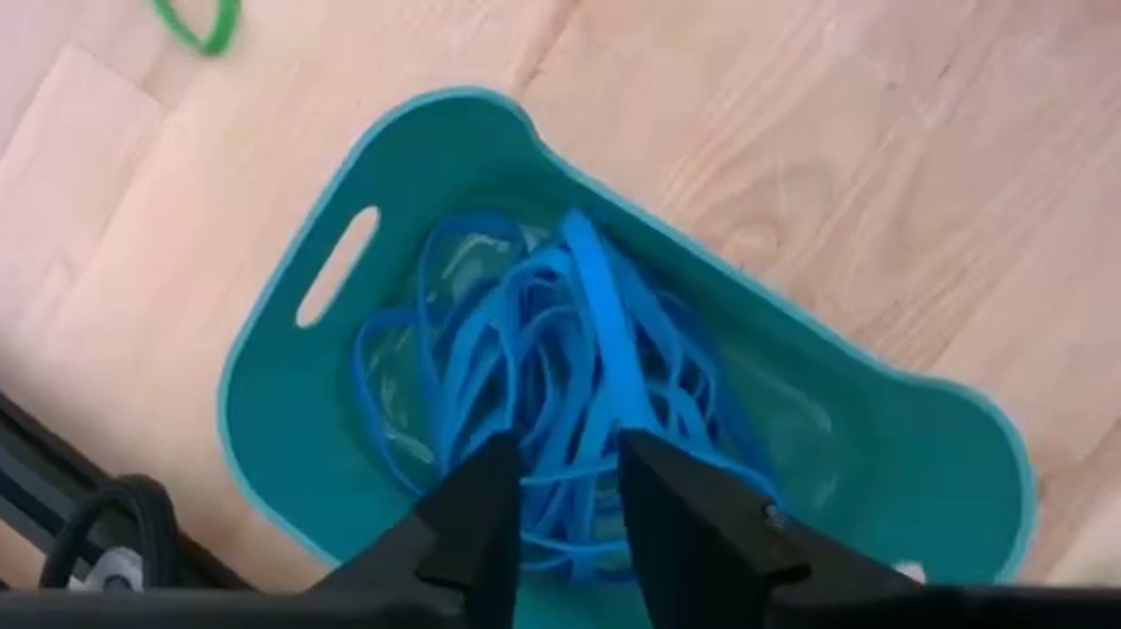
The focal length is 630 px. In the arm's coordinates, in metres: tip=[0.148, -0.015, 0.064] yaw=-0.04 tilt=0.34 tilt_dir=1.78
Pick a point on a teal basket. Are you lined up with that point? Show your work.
Teal basket: pixel (899, 457)
Going straight down, the gripper lands at: (564, 429)
Error right in the image ≈ 0.081 m
Error up in the image ≈ -0.007 m
Image right, in the arm's axes = (cos(yaw), sin(yaw)) = (cos(-0.04), sin(-0.04)) = (0.999, -0.040)
Image up, in the arm's axes = (-sin(yaw), cos(yaw)) = (0.040, 0.999)
Move = error right · image right + error up · image up = 0.081 · (0.999, -0.040) + (-0.007) · (0.040, 0.999) = (0.081, -0.010) m
Goal = tip + move = (0.148, -0.015) + (0.081, -0.010) = (0.229, -0.025) m
Distance to move = √(0.081² + (-0.010)²) = 0.082 m
Lined up (within 0.02 m)? 0.082 ≥ 0.02, so no
